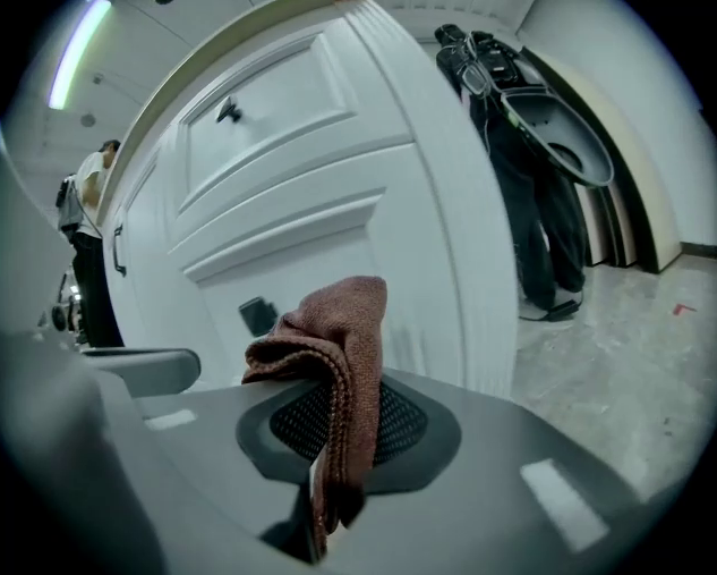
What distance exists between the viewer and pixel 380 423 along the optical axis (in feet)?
0.254

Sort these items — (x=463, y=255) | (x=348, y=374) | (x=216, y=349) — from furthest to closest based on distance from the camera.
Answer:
(x=216, y=349) → (x=463, y=255) → (x=348, y=374)

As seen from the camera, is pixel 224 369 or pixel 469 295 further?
pixel 224 369

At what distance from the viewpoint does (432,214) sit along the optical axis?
0.337ft

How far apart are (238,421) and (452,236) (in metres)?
0.143

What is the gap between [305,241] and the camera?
0.121 meters

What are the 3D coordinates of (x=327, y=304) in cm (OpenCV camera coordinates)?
(-1.6, 0.9, 9.0)

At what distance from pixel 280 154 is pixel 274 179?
2.2cm

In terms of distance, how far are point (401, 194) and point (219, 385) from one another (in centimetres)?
29.9

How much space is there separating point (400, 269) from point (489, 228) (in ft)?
0.233

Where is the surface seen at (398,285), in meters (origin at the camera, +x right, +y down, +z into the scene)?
(0.028, -0.002, 0.117)

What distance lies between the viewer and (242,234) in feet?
0.406

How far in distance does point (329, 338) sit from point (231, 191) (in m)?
0.156

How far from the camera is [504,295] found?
105 mm

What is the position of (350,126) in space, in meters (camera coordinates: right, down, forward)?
(-0.006, -0.120, 0.098)

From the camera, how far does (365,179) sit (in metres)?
0.104

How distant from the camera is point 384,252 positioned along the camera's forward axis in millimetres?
114

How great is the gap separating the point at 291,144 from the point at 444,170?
0.388 feet

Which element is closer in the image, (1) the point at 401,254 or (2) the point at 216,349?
(1) the point at 401,254

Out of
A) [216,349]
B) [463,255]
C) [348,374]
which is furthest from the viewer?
[216,349]

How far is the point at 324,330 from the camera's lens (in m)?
0.086

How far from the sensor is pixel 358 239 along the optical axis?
116mm

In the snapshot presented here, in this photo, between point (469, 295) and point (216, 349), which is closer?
point (469, 295)
